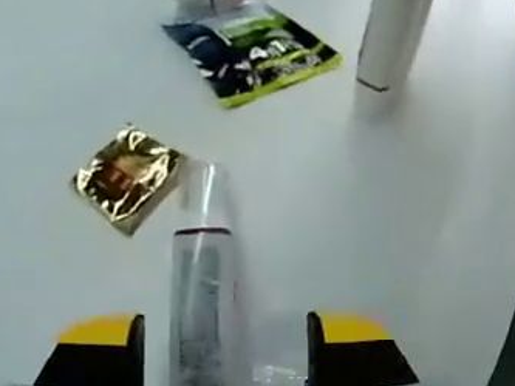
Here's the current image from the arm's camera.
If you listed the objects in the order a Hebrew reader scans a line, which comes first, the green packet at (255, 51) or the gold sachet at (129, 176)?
the green packet
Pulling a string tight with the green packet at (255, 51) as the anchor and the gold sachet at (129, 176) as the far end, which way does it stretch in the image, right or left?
left
